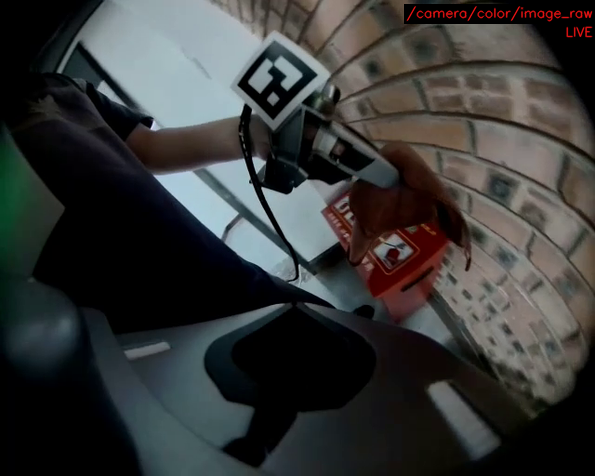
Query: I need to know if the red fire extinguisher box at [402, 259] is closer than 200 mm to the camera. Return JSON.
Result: {"result": false}
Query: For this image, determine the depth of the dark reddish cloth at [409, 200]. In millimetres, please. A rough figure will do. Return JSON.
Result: {"result_mm": 120}
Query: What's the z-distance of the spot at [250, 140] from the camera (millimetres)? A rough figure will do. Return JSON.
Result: {"result_mm": 142}
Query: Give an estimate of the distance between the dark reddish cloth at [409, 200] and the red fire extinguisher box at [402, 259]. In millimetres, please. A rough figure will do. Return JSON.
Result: {"result_mm": 169}
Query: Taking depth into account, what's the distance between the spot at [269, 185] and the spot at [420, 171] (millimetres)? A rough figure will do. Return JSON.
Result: {"result_mm": 173}
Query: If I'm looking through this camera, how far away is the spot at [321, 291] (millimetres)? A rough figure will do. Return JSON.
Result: {"result_mm": 963}
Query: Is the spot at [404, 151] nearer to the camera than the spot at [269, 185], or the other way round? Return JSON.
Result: {"result": "spot at [404, 151]"}
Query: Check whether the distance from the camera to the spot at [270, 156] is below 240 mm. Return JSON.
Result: {"result": true}
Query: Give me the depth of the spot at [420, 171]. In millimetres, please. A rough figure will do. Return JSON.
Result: {"result_mm": 104}
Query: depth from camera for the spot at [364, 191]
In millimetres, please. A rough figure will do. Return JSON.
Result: {"result_mm": 145}
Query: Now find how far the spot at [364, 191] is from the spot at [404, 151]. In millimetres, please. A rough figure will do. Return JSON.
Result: {"result_mm": 62}
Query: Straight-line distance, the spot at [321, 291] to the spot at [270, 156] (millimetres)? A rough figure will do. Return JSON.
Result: {"result_mm": 971}
